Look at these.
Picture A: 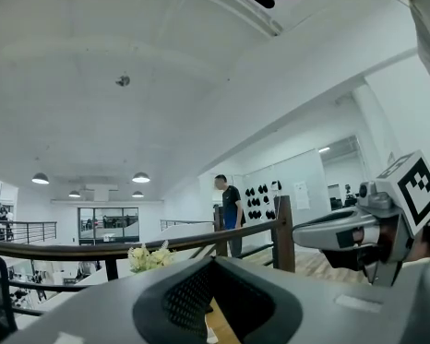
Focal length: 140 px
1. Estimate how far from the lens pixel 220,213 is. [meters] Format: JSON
{"value_m": 2.56}
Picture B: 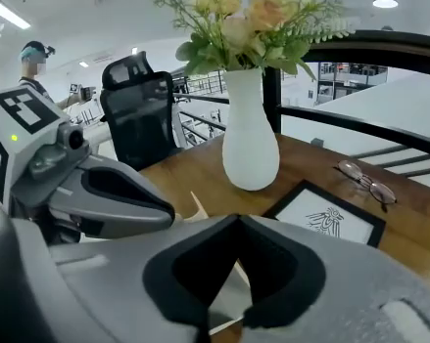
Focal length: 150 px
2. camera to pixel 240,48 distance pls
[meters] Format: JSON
{"value_m": 0.12}
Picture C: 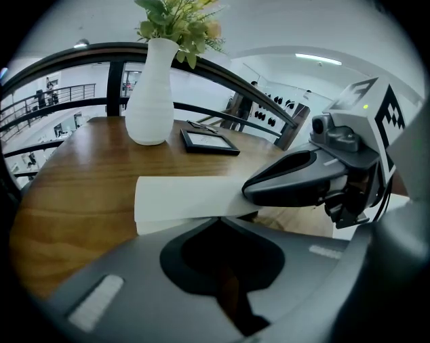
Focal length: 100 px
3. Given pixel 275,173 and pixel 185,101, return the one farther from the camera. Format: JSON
{"value": "pixel 185,101"}
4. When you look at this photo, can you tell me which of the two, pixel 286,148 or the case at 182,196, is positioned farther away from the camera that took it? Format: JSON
{"value": "pixel 286,148"}
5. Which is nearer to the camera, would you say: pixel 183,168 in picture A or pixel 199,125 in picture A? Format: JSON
{"value": "pixel 199,125 in picture A"}
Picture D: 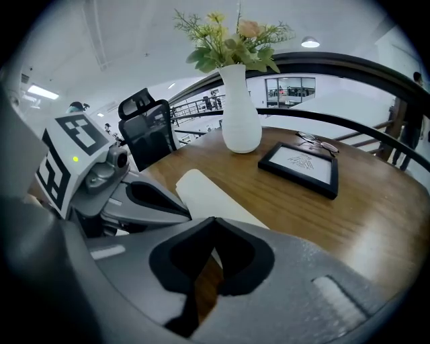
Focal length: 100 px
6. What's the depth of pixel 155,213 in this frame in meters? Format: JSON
{"value_m": 0.10}
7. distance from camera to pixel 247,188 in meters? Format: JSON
{"value_m": 0.17}
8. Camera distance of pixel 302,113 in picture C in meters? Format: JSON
{"value_m": 0.92}
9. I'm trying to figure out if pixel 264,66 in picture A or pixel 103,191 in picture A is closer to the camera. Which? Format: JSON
{"value": "pixel 264,66 in picture A"}
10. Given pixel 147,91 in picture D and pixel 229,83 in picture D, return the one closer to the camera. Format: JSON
{"value": "pixel 229,83 in picture D"}
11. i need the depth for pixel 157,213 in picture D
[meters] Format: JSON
{"value_m": 0.10}
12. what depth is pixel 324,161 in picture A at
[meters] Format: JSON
{"value_m": 3.37}
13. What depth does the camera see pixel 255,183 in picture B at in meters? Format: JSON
{"value_m": 0.24}
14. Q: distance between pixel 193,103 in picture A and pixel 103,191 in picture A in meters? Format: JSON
{"value_m": 4.85}
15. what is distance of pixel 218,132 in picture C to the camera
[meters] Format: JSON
{"value_m": 0.42}
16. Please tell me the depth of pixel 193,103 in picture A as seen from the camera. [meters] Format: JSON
{"value_m": 2.91}
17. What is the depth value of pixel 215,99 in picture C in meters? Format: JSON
{"value_m": 2.62}
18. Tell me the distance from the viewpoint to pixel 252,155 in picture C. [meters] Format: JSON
{"value_m": 0.33}
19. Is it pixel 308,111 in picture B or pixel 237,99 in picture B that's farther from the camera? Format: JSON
{"value": "pixel 308,111 in picture B"}
